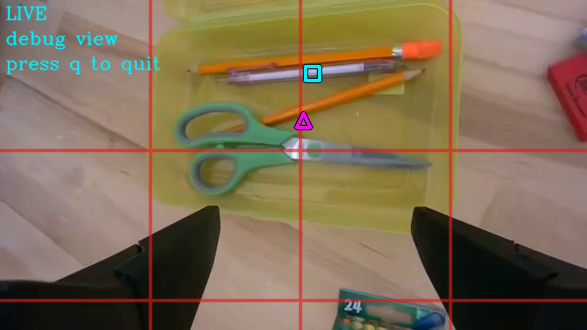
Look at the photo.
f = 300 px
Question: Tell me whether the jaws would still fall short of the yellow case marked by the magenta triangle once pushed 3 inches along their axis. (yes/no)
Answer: yes

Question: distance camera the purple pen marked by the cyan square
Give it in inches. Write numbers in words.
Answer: nine inches

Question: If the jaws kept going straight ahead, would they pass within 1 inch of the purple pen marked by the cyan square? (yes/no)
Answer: no

